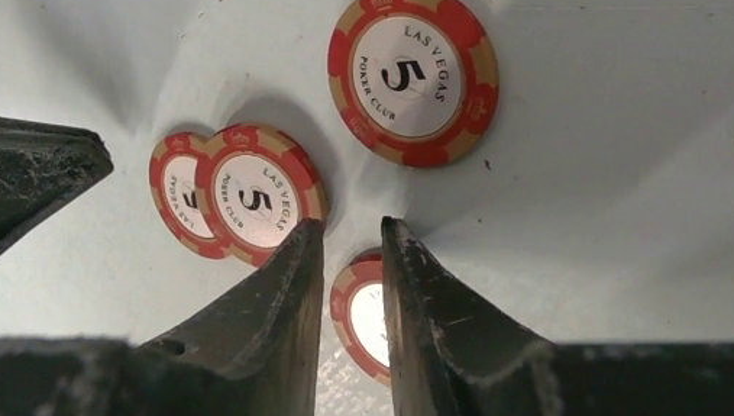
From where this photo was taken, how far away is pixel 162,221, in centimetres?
19.7 centimetres
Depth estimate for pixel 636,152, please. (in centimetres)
11.5 centimetres
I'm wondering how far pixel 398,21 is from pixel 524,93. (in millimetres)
29 millimetres
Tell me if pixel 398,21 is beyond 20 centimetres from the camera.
no
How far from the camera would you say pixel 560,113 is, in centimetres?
11.9 centimetres
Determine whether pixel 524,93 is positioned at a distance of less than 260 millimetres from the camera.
yes
